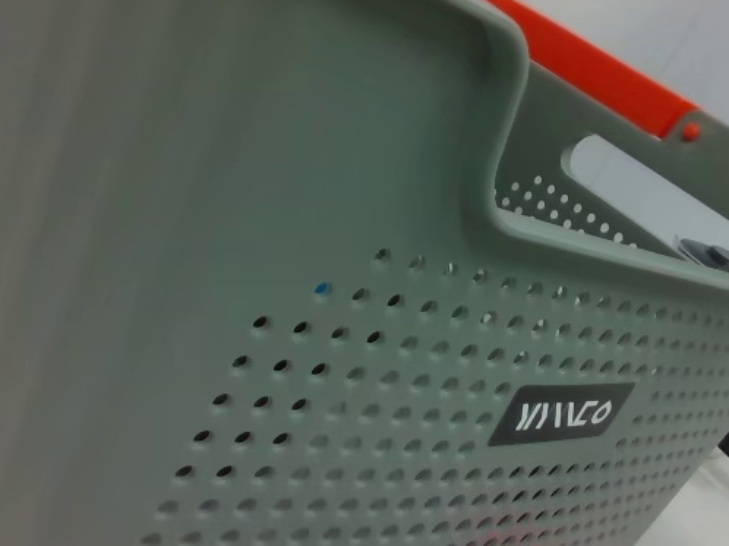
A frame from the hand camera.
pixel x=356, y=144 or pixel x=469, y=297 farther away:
pixel x=469, y=297
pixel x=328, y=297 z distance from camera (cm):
18.6
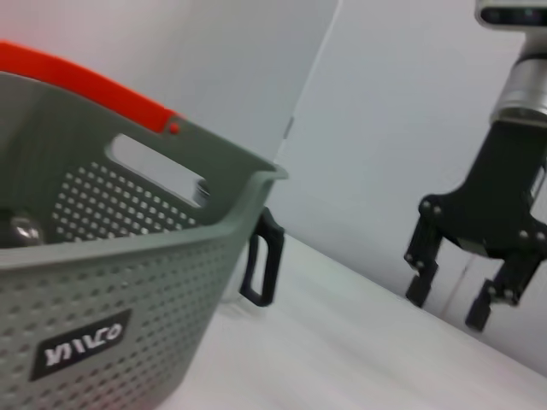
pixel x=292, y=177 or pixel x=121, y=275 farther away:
pixel x=292, y=177
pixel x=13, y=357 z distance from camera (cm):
21.2
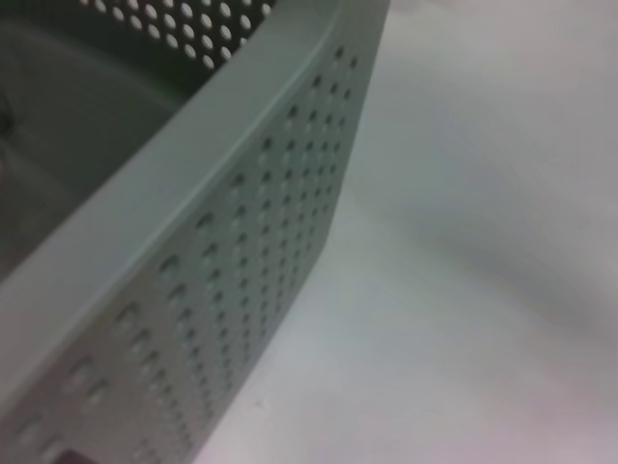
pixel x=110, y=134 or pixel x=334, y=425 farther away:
pixel x=110, y=134
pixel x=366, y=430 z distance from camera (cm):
21.4
